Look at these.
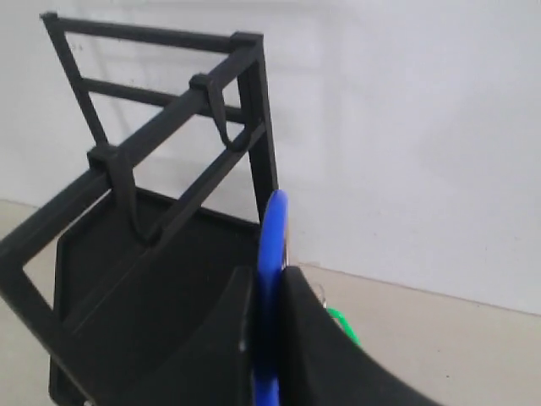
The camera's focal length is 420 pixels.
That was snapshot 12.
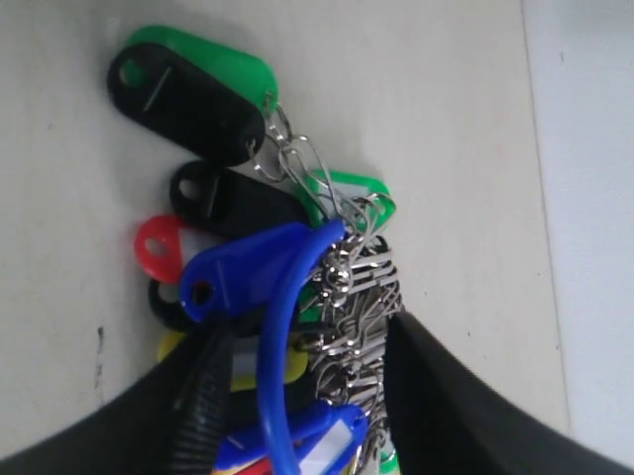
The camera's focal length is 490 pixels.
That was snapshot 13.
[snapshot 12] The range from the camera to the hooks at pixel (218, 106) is 0.261 m.
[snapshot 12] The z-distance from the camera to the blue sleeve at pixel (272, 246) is 0.117 m.
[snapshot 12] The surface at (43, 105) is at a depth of 0.595 m.
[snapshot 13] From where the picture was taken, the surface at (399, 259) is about 0.203 m away.
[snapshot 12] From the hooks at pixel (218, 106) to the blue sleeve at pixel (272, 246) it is 0.163 m.
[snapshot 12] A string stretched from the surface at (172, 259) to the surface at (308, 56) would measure 0.246 m.
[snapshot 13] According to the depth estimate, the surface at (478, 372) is 0.239 m from the camera.
